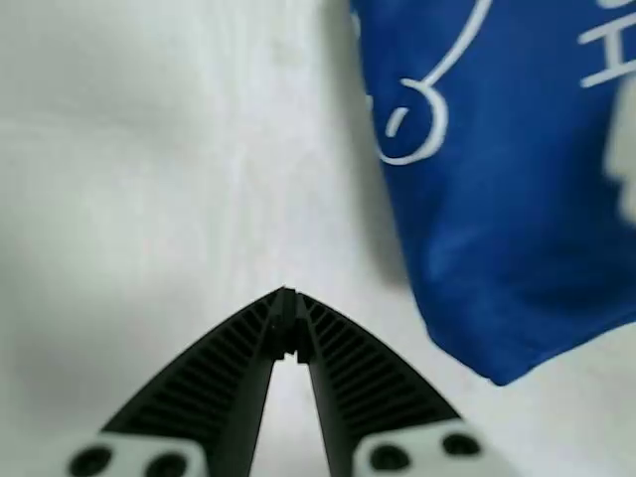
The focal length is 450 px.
Estimate depth: the surface at 450,424.
Around 80 mm

Estimate depth: the surface at 166,163.
Around 173 mm

Estimate depth: the surface at 564,214.
Around 165 mm

